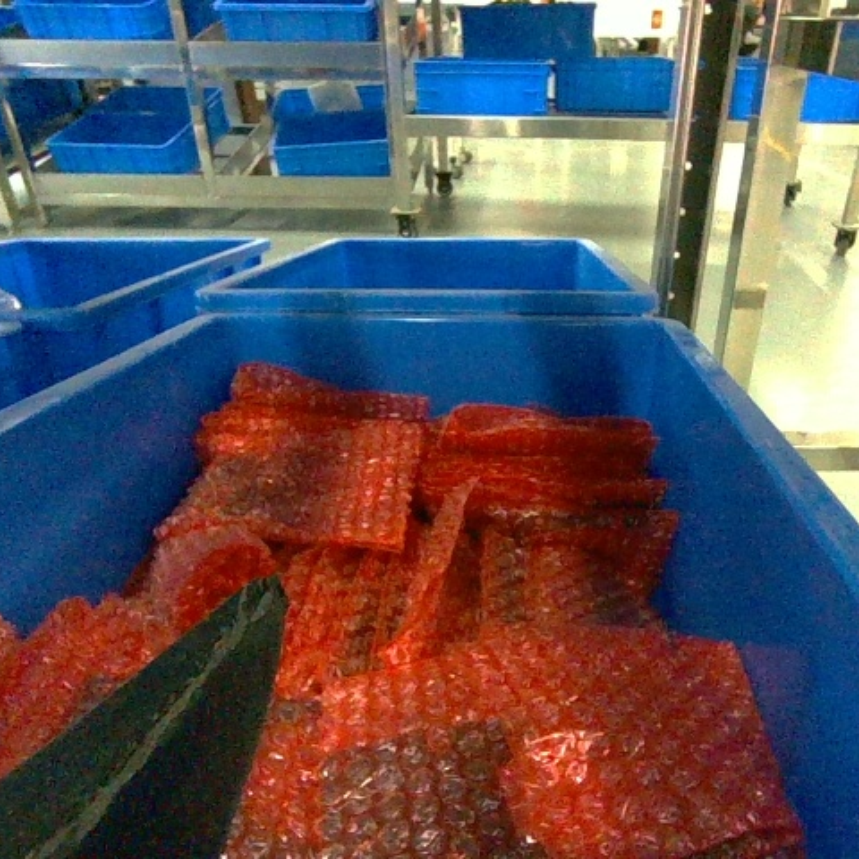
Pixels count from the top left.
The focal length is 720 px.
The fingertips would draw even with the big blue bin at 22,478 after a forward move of eighteen centimetres.
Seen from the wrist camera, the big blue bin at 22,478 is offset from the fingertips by twenty-three centimetres to the left.
